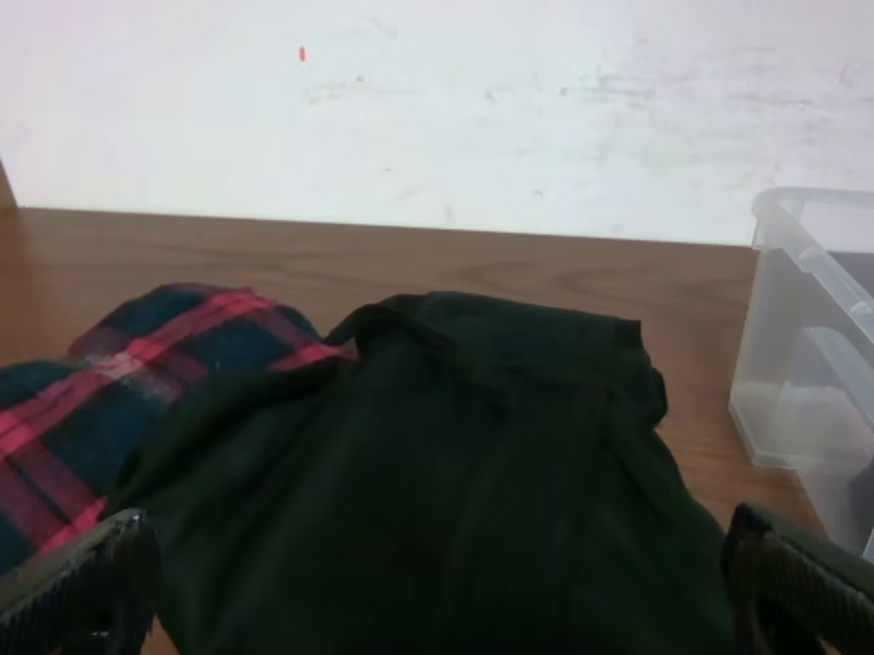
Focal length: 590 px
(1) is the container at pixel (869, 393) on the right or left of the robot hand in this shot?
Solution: right
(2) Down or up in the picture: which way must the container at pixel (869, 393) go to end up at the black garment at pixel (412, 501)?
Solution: down
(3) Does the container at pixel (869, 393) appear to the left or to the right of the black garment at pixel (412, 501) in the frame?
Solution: right
